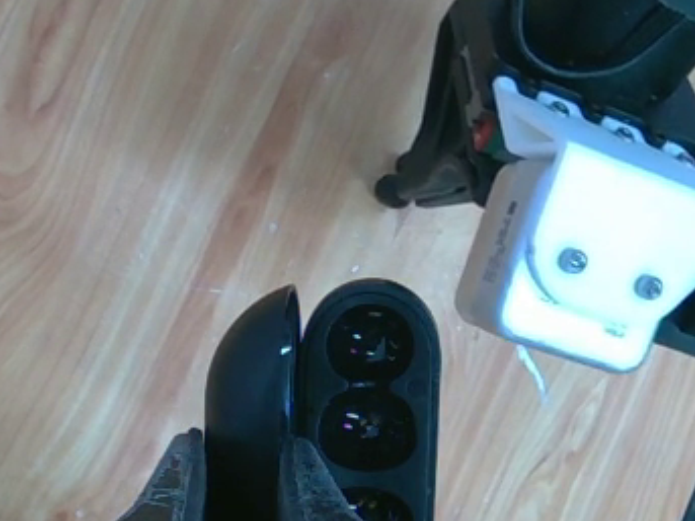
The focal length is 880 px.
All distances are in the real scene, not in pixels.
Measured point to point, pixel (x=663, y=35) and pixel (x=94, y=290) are 8.5 in apart.
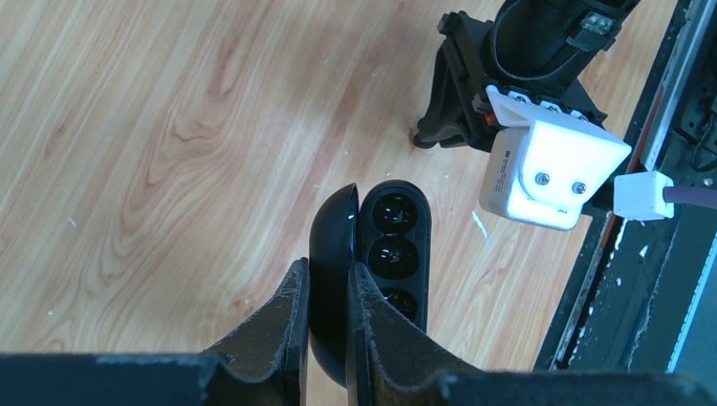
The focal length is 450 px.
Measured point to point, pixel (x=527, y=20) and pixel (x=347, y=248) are 6.8 in apart.
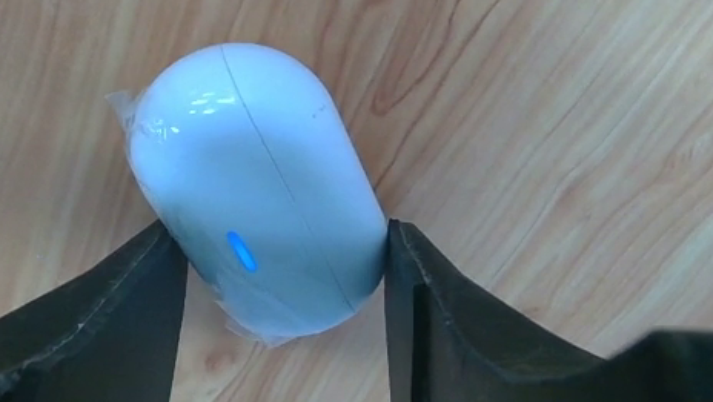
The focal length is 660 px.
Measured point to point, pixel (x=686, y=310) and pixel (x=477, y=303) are 4.8 in apart.
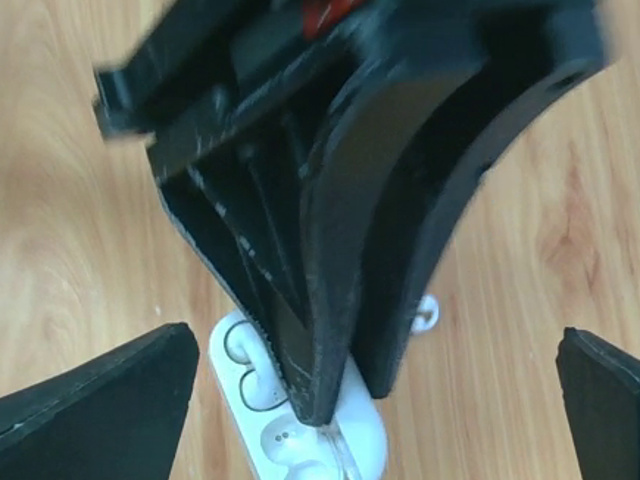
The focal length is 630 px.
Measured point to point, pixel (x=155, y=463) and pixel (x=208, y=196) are 2.4 in apart.
